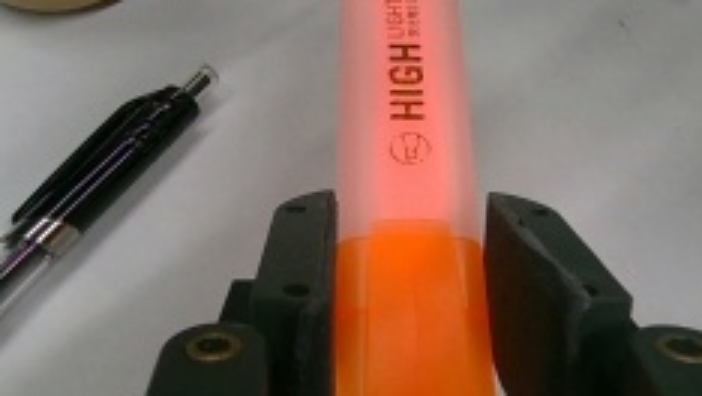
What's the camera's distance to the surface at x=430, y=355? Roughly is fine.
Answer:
Approximately 83 mm
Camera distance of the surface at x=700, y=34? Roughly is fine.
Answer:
Approximately 232 mm
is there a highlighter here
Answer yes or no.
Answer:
Yes
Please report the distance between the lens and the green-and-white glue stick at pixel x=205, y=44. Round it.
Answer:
Green-and-white glue stick not visible
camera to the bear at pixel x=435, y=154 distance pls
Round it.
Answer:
No bear in view
